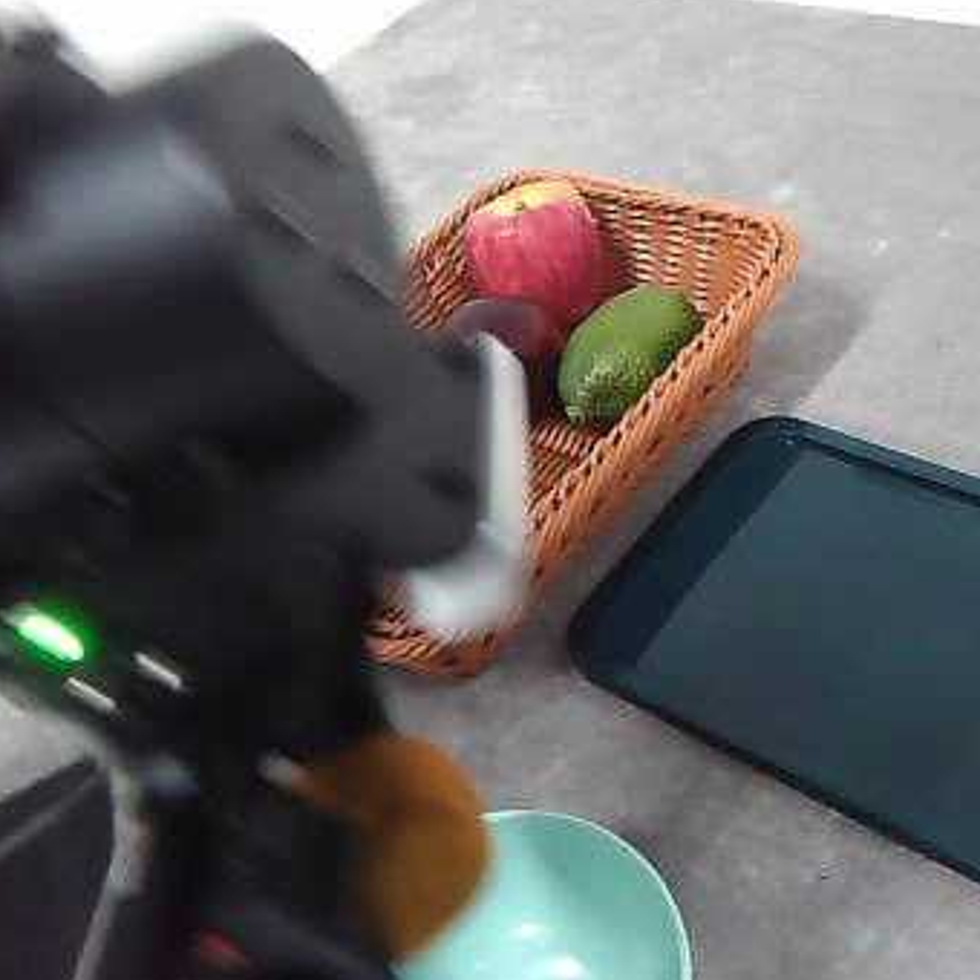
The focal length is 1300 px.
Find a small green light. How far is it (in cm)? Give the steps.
Pixel: (38, 626)
Edges: (9, 611), (85, 657)
Size in the image = √((85 − 9)² + (657 − 611)²) = 89 px
Physical size ≈ 1.6 cm
Depth = focal length × physical size / size in the image = 1300 × 1.6 / 89 = 23.4 cm
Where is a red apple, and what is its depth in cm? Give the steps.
Pixel: (531, 243)
Edges: (471, 276), (601, 239)
Size in the image = √((601 − 471)² + (276 − 239)²) = 135 px
Physical size ≈ 6.7 cm
Depth = focal length × physical size / size in the image = 1300 × 6.7 / 135 = 64.5 cm
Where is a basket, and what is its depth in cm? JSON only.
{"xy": [724, 252], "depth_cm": 62.6}
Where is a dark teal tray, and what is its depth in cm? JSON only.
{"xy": [909, 635], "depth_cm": 50.2}
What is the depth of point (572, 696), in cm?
52.1
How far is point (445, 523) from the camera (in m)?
0.24
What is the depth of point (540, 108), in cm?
87.2
